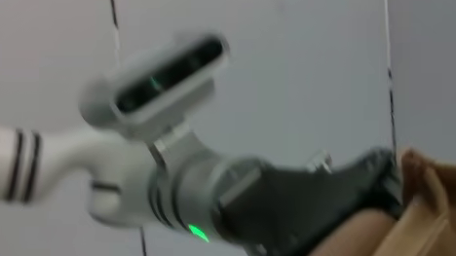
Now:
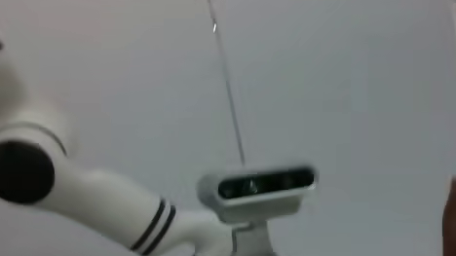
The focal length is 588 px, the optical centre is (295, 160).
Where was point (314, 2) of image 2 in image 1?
out of view
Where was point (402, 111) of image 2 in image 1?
[316, 81]
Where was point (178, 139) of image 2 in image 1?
[54, 91]
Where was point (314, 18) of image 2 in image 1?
out of view
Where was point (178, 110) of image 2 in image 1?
[55, 57]
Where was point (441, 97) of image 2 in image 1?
[360, 70]
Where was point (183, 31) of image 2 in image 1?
out of view
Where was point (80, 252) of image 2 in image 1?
out of view
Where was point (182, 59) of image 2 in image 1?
out of view
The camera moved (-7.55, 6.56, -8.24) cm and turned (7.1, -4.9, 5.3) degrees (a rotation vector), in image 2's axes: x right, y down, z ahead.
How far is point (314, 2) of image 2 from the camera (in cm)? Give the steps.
Match in image 1: out of view, so can't triangulate
Estimated depth ≈ 94.0 cm
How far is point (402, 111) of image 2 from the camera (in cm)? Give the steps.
Match in image 1: (316, 81)
Lens distortion: small
Corrected for the turn = (316, 81) rotated by (-7.1, 4.9, -5.3) degrees = (362, 150)
Parallax in x = 362 − 402 = -40 px
Pixels from centre = 362 − 295 = 67 px
Depth = (focal length × move right − pixels from centre × move ahead) / parallax = (588 × (-7.55) − 67 × (-8.24)) / (-40) = (-4439.4 − (-552.08)) / (-40) = -3887.32 / (-40) = 97.2 cm
